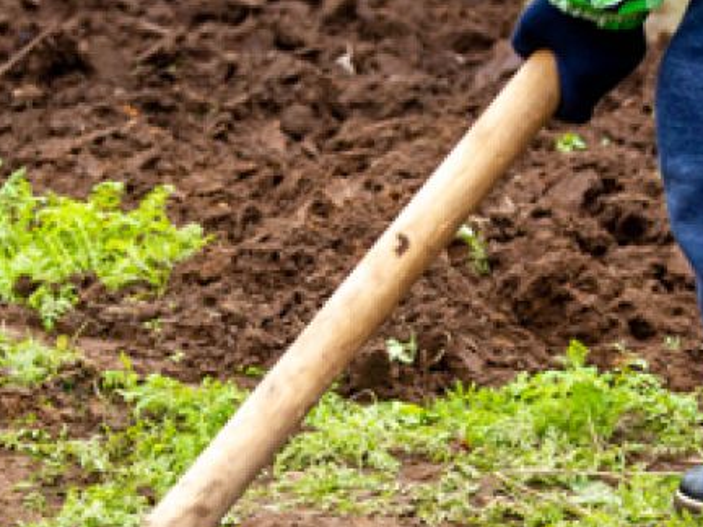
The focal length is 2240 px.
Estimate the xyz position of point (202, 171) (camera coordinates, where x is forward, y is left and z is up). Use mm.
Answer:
(5668, 374, 230)

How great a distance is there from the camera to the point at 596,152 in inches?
221

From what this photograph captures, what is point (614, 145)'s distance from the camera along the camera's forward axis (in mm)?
5690

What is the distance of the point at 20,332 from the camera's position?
189 inches

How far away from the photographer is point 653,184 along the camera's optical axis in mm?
5408

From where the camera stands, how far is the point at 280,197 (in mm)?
5419

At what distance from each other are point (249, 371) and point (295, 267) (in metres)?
0.41

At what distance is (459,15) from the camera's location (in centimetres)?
689

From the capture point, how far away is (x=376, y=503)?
3919 mm

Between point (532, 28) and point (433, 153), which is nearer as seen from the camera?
point (532, 28)

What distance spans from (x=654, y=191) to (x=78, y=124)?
5.29 ft

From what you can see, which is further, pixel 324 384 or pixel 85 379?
pixel 85 379

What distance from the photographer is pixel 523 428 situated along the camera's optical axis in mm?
4200

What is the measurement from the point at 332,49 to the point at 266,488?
9.07 ft

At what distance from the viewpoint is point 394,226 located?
9.95ft

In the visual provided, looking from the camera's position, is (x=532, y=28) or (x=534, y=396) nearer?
(x=532, y=28)

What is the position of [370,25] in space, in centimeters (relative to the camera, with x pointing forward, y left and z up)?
(674, -6, 71)

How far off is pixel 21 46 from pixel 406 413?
270cm

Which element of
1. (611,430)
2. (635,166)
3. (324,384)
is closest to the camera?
(324,384)

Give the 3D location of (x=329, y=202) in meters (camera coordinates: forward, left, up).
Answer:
(5.17, 0.05, 0.14)

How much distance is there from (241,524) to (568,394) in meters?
0.79

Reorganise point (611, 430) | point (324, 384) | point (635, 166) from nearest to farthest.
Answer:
point (324, 384) → point (611, 430) → point (635, 166)

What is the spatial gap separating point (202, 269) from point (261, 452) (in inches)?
78.8
